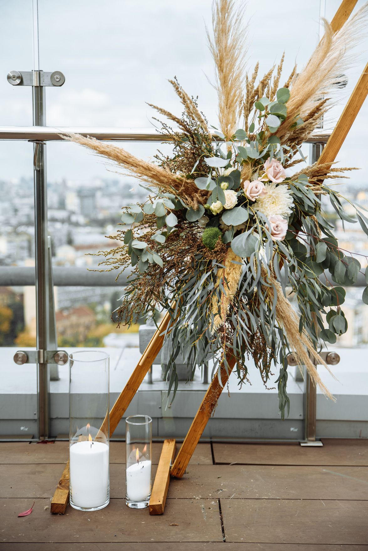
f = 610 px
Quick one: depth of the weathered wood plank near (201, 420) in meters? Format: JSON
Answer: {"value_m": 1.58}
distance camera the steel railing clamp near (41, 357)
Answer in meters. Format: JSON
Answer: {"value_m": 1.90}
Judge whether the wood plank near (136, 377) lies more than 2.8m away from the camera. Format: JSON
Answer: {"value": false}
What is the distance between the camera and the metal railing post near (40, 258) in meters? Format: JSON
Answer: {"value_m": 1.87}
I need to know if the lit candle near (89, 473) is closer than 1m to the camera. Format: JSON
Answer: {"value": false}
